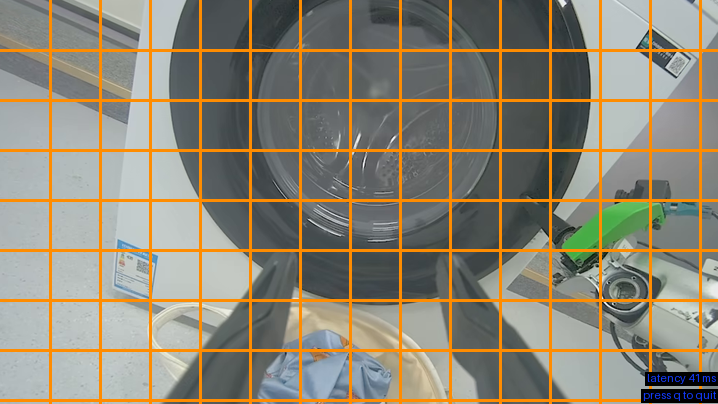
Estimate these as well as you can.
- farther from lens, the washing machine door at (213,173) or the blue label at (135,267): the blue label
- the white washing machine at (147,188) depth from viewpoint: 20 inches
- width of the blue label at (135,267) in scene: 3 inches
